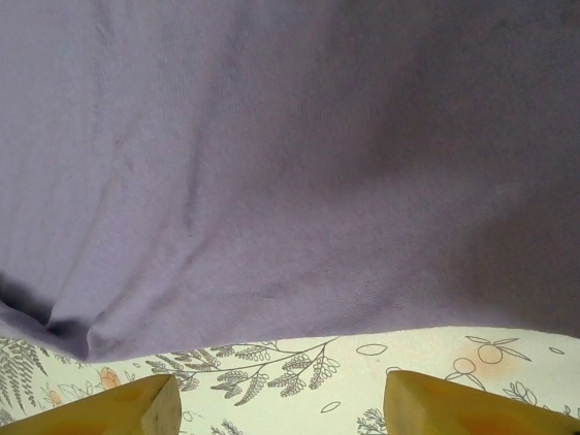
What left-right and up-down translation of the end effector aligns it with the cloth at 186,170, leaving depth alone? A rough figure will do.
left: 4 centimeters; up: 3 centimeters
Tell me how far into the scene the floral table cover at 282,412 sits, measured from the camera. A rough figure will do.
~17 centimeters
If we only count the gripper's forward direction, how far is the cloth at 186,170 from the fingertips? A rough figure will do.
~8 centimeters
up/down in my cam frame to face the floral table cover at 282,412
down
